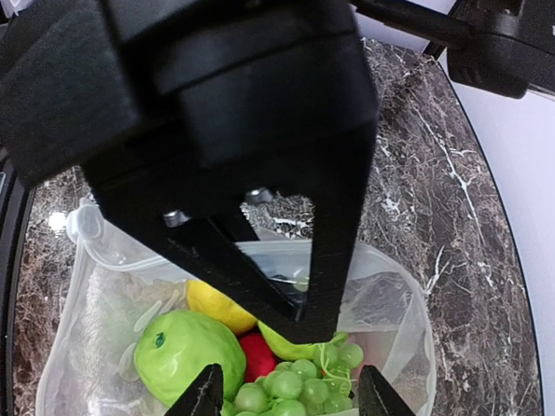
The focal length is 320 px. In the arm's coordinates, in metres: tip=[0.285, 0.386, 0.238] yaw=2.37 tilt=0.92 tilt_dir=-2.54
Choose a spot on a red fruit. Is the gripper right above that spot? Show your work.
Red fruit: at (259, 355)
Spot straight below the gripper: (245, 370)
Offset right in the picture ≈ 0.013 m
Offset up in the picture ≈ 0.011 m
Picture right, in the arm's axes = (cos(yaw), sin(yaw)) = (cos(2.37), sin(2.37)) = (-0.717, 0.697)
Picture up, in the arm's axes = (-sin(yaw), cos(yaw)) = (-0.697, -0.717)
Move = offset right * picture right + offset up * picture up = 0.013 * (-0.717, 0.697) + 0.011 * (-0.697, -0.717) = (-0.017, 0.001) m
New position = tip + move = (0.285, 0.386) + (-0.017, 0.001) = (0.268, 0.387) m
Distance to move = sqrt((-0.017)^2 + 0.001^2) = 0.017 m
Lined up (within 0.02 m)? 0.017 < 0.02, so yes
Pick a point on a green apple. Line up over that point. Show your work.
Green apple: at (183, 341)
Spot straight below the gripper: (245, 370)
Offset right in the picture ≈ -0.044 m
Offset up in the picture ≈ 0.016 m
Picture right, in the arm's axes = (cos(yaw), sin(yaw)) = (cos(2.37), sin(2.37)) = (-0.717, 0.697)
Picture up, in the arm's axes = (-sin(yaw), cos(yaw)) = (-0.697, -0.717)
Move = offset right * picture right + offset up * picture up = -0.044 * (-0.717, 0.697) + 0.016 * (-0.697, -0.717) = (0.020, -0.042) m
New position = tip + move = (0.285, 0.386) + (0.020, -0.042) = (0.305, 0.344) m
Distance to move = sqrt(0.020^2 + (-0.042)^2) = 0.047 m
Lined up to begin with (within 0.02 m)? 0.047 >= 0.02, so no
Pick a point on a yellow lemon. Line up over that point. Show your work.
Yellow lemon: at (203, 299)
Spot straight below the gripper: (245, 370)
Offset right in the picture ≈ -0.033 m
Offset up in the picture ≈ 0.051 m
Picture right, in the arm's axes = (cos(yaw), sin(yaw)) = (cos(2.37), sin(2.37)) = (-0.717, 0.697)
Picture up, in the arm's axes = (-sin(yaw), cos(yaw)) = (-0.697, -0.717)
Move = offset right * picture right + offset up * picture up = -0.033 * (-0.717, 0.697) + 0.051 * (-0.697, -0.717) = (-0.012, -0.060) m
New position = tip + move = (0.285, 0.386) + (-0.012, -0.060) = (0.273, 0.326) m
Distance to move = sqrt((-0.012)^2 + (-0.060)^2) = 0.061 m
Lined up to begin with (within 0.02 m)? 0.061 >= 0.02, so no
